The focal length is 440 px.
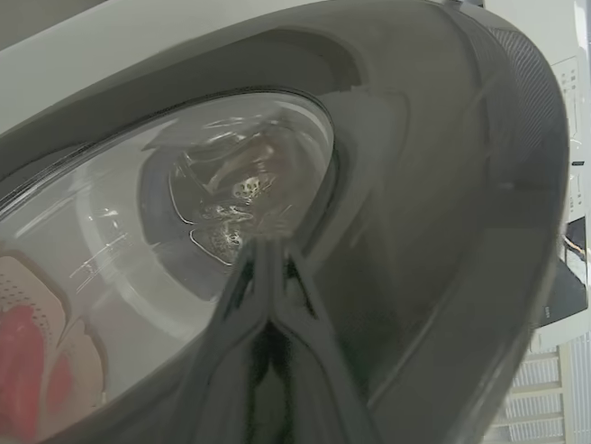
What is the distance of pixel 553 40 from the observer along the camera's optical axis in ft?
1.331

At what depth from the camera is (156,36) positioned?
418 mm

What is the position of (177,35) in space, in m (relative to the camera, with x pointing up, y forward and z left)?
(0.180, 0.416, 0.114)

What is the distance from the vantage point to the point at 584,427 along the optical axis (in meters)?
2.228

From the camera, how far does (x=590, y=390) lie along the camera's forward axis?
6.842 ft

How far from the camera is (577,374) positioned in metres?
2.048

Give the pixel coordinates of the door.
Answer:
(443,173)

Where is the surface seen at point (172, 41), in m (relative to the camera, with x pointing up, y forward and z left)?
(0.176, 0.419, 0.119)

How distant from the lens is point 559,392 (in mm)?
1858

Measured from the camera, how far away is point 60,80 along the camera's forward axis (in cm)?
45.0

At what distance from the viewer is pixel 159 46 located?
42.3 centimetres
